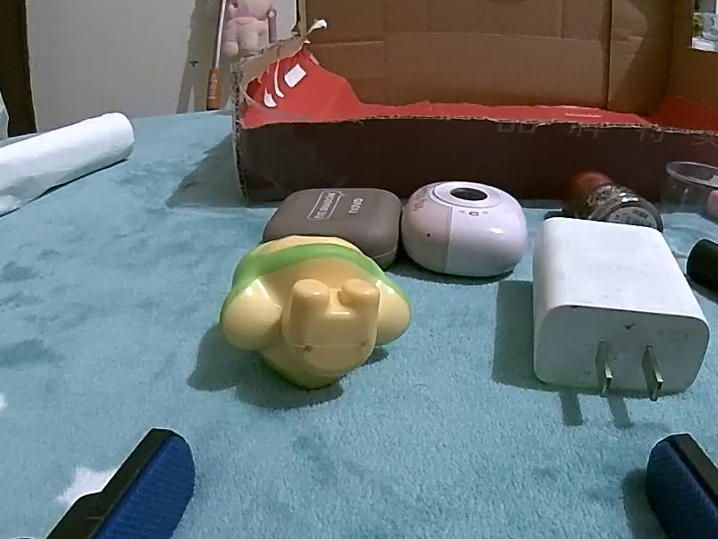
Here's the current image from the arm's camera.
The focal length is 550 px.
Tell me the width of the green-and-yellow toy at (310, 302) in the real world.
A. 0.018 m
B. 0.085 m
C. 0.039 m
C
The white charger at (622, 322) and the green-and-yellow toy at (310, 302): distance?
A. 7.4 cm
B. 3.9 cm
A
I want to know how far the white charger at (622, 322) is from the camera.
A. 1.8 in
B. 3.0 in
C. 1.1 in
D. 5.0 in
D
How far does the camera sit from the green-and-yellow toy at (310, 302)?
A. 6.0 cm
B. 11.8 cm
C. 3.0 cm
B
